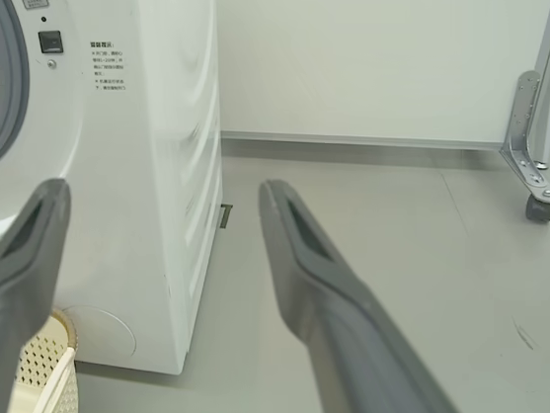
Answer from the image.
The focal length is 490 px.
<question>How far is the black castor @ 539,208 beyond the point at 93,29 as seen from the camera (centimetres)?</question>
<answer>approximately 58.1 cm</answer>
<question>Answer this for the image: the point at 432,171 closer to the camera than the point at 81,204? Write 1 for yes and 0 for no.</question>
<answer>0</answer>
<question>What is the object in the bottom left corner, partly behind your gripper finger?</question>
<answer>A cream-coloured basket with holes</answer>
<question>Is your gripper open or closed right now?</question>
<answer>My gripper is open, with its two fingers spread apart.</answer>
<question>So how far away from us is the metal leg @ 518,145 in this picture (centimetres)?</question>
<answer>approximately 106.6 cm</answer>
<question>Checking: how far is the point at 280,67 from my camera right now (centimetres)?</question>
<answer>approximately 97.9 cm</answer>
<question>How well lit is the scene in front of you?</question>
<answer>Brightly and evenly lit</answer>
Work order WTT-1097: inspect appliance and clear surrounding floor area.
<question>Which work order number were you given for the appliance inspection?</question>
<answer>The work order number is WTT-1097.</answer>
